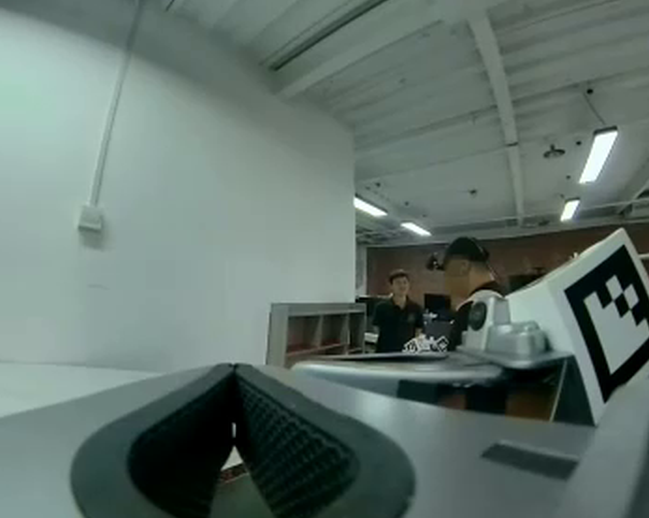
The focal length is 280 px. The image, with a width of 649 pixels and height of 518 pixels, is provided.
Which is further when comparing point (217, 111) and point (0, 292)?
point (217, 111)

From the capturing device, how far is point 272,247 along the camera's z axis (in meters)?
1.564

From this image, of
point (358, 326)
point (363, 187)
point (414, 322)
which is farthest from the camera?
point (363, 187)

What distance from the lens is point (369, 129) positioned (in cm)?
250.6

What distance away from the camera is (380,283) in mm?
5551

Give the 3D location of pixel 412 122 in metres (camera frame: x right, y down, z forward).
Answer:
(0.822, -1.167, 2.396)

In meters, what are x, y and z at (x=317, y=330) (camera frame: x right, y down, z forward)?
(-0.035, 0.418, 1.681)

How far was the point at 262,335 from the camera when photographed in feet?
4.908

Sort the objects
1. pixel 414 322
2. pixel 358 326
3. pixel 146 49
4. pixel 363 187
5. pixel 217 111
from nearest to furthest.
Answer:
pixel 146 49 < pixel 217 111 < pixel 358 326 < pixel 414 322 < pixel 363 187

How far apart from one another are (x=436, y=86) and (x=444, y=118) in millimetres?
459

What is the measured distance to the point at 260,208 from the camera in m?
1.504

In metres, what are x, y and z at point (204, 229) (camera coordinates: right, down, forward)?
(-0.545, -0.135, 1.210)

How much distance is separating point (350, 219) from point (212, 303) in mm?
1364

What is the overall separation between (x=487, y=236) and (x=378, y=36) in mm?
4873

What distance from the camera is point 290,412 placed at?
77mm

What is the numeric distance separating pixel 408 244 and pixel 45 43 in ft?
18.025

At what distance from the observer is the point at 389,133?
2.583 m

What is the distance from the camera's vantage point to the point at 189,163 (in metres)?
1.143

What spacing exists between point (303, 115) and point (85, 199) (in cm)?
156.3

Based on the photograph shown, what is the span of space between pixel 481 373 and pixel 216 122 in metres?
1.493

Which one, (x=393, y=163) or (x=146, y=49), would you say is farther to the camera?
(x=393, y=163)

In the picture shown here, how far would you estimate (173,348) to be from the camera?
1.072 metres

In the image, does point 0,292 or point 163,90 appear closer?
point 0,292
